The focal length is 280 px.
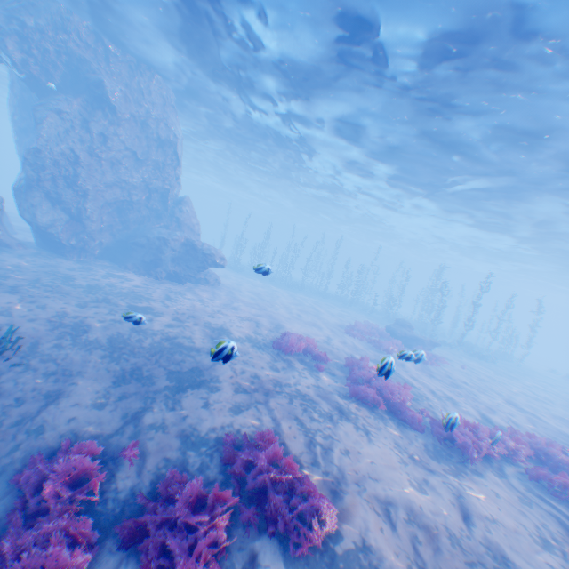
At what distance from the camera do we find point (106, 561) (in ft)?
13.5

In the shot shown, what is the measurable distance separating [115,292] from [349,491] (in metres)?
12.3

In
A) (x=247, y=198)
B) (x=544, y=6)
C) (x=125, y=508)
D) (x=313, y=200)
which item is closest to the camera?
(x=125, y=508)

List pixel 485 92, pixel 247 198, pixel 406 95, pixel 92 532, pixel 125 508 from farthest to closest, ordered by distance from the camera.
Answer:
1. pixel 247 198
2. pixel 406 95
3. pixel 485 92
4. pixel 125 508
5. pixel 92 532

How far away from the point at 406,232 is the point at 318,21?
38010 mm

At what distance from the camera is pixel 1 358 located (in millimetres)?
7059

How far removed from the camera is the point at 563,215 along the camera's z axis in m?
20.7

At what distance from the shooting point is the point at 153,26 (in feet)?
46.2

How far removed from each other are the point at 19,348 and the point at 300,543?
8.23 m

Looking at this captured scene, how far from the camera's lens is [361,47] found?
1132cm

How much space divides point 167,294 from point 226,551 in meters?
12.8

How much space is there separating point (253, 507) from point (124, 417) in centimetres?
362

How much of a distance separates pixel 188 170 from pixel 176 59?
36329mm

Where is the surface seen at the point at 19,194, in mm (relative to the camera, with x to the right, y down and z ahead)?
(-13781, -4686, 14773)

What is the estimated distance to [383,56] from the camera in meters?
11.4

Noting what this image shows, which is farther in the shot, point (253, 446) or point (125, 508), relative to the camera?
point (253, 446)

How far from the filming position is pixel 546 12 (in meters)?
8.04

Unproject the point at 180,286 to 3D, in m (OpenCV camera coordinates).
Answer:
(-6.64, 0.14, 18.08)

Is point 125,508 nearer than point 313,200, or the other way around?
point 125,508

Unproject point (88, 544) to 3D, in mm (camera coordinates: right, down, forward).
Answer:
(-2929, 3885, 4250)

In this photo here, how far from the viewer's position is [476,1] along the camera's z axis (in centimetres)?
831

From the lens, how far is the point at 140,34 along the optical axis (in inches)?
592

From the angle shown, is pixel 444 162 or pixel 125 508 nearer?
pixel 125 508
